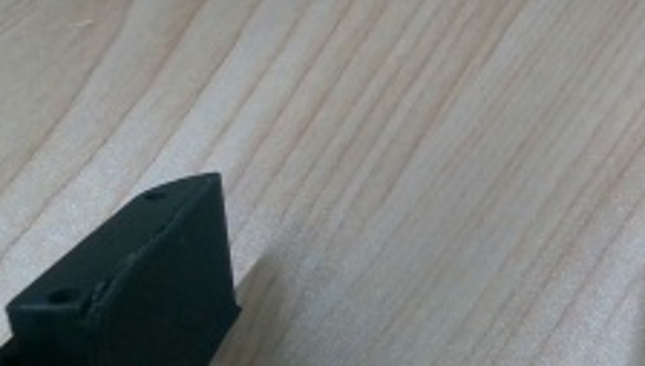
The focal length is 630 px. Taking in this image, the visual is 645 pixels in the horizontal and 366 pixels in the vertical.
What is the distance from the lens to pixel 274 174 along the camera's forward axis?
11.7 cm

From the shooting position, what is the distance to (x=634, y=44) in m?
0.12

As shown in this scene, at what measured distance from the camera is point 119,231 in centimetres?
8.0

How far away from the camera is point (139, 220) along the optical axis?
82mm

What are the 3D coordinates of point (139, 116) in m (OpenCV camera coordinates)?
(-0.034, -0.012, 0.126)

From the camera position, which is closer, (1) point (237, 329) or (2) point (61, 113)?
(1) point (237, 329)

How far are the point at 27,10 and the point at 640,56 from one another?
127 millimetres

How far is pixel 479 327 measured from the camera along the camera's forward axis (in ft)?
0.32

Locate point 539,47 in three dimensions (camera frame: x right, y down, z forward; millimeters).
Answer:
(44, -27, 122)

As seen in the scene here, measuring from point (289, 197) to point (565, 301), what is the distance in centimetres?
5.1

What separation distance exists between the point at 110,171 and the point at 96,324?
0.06 metres

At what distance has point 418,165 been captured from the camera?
11.3 centimetres

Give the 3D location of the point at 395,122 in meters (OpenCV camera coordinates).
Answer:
(0.014, -0.011, 0.118)

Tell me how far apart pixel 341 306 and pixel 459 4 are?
6.8cm

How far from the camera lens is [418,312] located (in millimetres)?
101

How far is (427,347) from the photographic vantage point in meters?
0.10

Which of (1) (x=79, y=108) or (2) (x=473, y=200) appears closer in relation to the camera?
(2) (x=473, y=200)

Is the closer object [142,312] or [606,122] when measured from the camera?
[142,312]

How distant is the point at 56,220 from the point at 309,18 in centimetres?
6.1

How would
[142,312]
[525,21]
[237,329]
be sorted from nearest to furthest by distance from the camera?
[142,312] → [237,329] → [525,21]

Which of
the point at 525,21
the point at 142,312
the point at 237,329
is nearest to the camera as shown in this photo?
the point at 142,312

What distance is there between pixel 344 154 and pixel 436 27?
1.36 inches

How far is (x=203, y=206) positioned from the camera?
0.291ft
